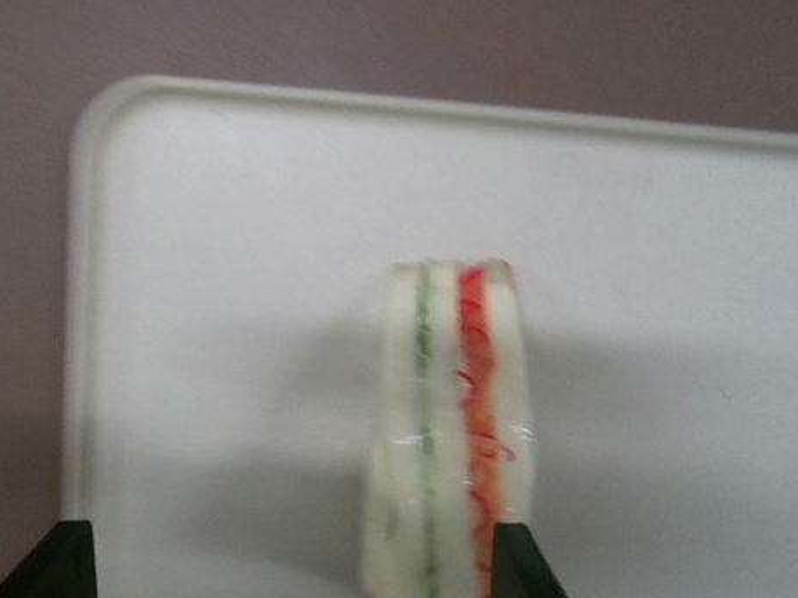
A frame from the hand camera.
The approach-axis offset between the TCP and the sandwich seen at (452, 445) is 6.7 centimetres.
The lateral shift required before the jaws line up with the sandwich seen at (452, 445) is 4.8 centimetres to the right.
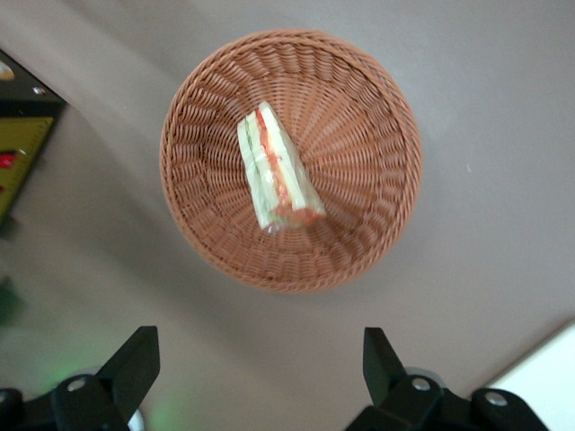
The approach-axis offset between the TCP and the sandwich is 19.2 centimetres.
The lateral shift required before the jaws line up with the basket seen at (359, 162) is 9.6 centimetres to the right.
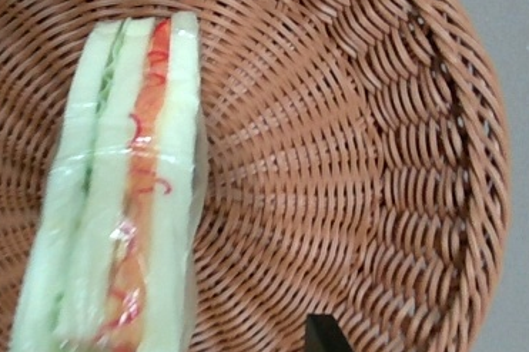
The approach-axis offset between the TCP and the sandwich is 1.9 centimetres.
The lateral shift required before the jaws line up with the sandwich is 1.2 centimetres to the left.
